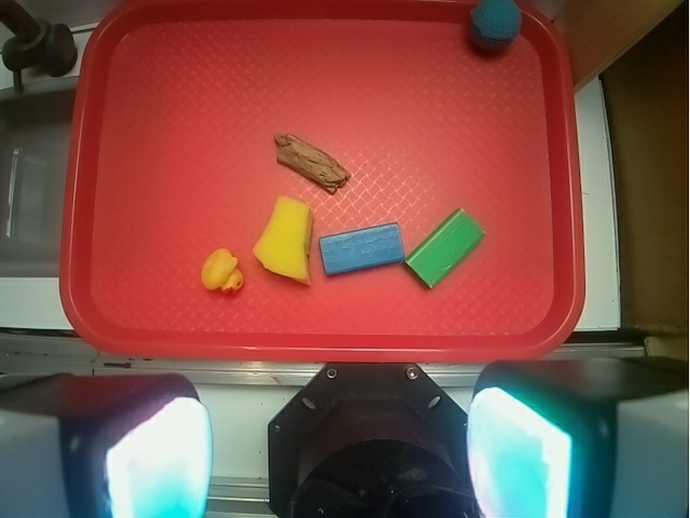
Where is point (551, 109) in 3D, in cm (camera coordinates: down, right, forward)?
(-13.3, 19.2, 29.1)

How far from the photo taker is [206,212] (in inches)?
11.32

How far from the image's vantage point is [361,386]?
0.25 meters

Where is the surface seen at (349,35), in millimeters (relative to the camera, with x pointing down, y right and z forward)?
(-197, 19, 297)

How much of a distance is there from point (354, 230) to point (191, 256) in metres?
0.13

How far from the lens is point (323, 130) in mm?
292

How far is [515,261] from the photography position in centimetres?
28.6

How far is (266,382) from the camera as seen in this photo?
11.20 inches

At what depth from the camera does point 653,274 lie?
25.9 centimetres

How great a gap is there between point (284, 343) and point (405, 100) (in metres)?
0.22

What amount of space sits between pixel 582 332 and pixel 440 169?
0.18 meters

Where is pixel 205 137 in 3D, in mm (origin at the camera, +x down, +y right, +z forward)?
(-105, -101, 290)

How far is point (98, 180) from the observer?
0.29m

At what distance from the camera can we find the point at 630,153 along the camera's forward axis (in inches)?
10.92

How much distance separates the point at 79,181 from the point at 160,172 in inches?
2.55

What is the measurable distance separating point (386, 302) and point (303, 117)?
167mm

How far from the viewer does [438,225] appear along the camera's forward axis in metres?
0.29
